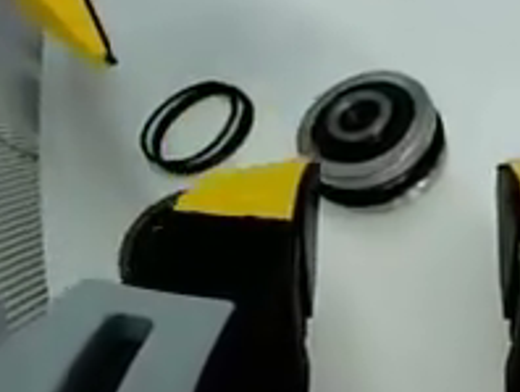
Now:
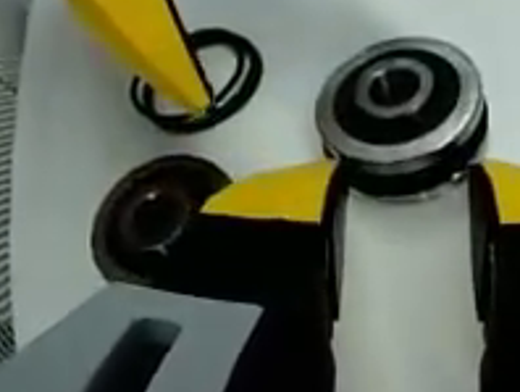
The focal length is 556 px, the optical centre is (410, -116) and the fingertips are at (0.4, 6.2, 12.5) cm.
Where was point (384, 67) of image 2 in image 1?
[351, 99]
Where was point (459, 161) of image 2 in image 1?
[419, 174]
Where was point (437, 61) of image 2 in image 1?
[396, 91]
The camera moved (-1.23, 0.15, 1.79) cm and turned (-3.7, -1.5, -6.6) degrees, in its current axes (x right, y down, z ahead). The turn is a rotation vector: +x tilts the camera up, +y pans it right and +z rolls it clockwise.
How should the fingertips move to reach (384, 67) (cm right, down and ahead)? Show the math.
Match in image 1: (351, 99)
Lens distortion: too large to triangulate
Depth ≈ 13.6 cm
Right of the camera = (x - centre x) * depth / focal length = (384 - 410) * 13.6 / 556 = -0.6 cm
Down from the camera = (y - centre y) * depth / focal length = (67 - (-116)) * 13.6 / 556 = 4.5 cm
From the fingertips = (right, down, depth) - fingertips = (-0.6, 4.5, 13.6) - (0.4, 6.2, 12.5) = (-1.0, -1.7, 1.1) cm
Would closing now pinch that exact spot? maybe
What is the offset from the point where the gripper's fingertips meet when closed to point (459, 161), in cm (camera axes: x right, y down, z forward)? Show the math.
Match in image 1: (419, 174)
Lens distortion: too large to triangulate
Depth ≈ 11.8 cm
Right of the camera ≈ 1.2 cm
Down from the camera ≈ 6.5 cm
From the fingertips = (right, down, depth) - fingertips = (1.2, 6.5, 11.8) - (0.4, 6.2, 12.5) = (0.8, 0.3, -0.7) cm
Would closing now pinch that exact spot? yes
